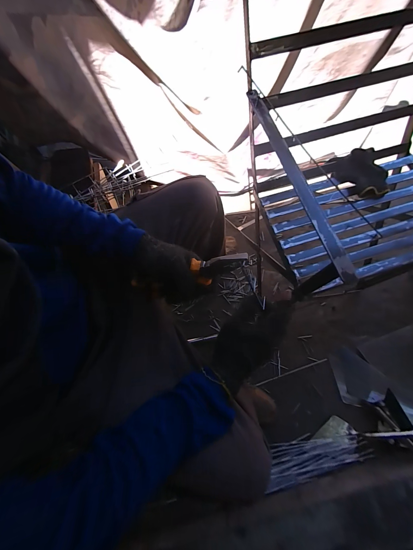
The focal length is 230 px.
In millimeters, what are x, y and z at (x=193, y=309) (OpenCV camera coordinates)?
(-57, 131, 884)

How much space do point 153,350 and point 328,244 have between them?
32.5 cm

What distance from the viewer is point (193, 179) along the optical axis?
17.95 inches

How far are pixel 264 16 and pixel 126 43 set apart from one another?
1.457 ft

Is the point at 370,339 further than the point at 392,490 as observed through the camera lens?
Yes

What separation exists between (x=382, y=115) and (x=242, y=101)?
1.517 feet

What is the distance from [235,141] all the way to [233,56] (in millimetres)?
253

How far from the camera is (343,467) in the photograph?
766 mm

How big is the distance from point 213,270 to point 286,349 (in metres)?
0.662

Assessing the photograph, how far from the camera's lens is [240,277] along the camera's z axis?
0.916m

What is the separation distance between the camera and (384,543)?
629mm

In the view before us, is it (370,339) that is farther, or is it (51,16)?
(370,339)

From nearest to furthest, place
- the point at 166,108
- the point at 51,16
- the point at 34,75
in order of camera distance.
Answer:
the point at 51,16, the point at 34,75, the point at 166,108

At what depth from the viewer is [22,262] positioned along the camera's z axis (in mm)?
226

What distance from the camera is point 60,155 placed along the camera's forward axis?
98.2 centimetres

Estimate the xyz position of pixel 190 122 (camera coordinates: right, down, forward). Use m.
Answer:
(-0.068, -0.583, 0.847)

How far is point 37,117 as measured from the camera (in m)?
0.859

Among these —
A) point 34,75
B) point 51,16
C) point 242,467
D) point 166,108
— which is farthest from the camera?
point 166,108

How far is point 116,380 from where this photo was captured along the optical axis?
36.0 centimetres

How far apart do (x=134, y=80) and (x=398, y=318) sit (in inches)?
51.84

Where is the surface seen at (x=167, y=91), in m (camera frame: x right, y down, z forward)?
(-0.149, -0.684, 0.818)

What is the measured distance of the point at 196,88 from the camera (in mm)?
793

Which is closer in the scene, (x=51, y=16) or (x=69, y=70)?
(x=51, y=16)
